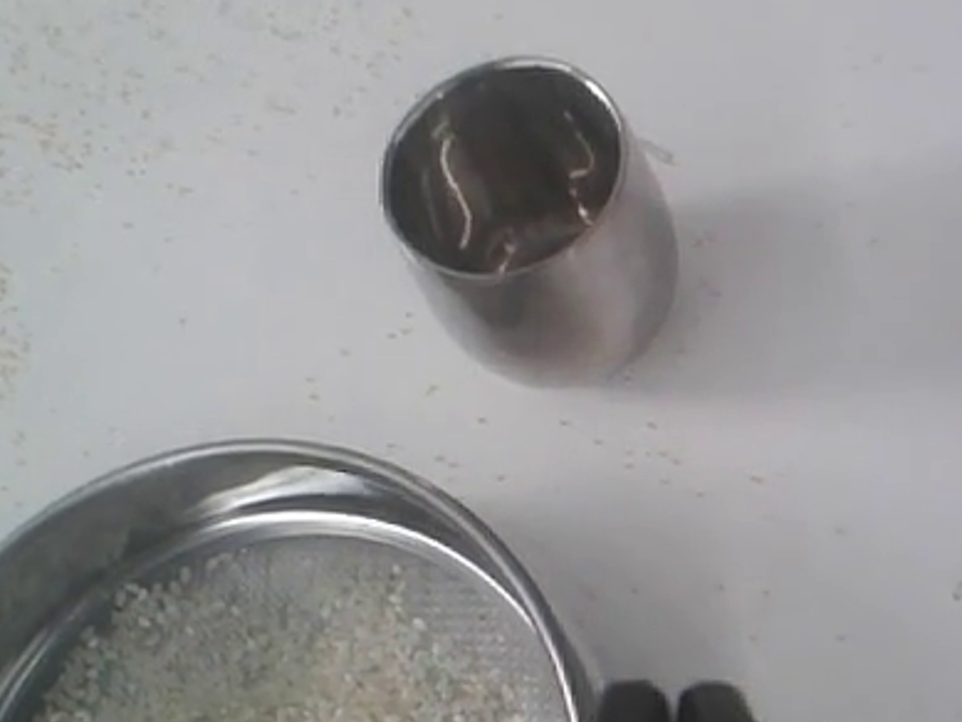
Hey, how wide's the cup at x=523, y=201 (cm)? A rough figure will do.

7 cm

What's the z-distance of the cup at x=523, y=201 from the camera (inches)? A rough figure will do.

14 in

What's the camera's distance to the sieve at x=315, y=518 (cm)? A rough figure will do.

36 cm

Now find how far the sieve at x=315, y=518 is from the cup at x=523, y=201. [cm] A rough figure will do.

11 cm

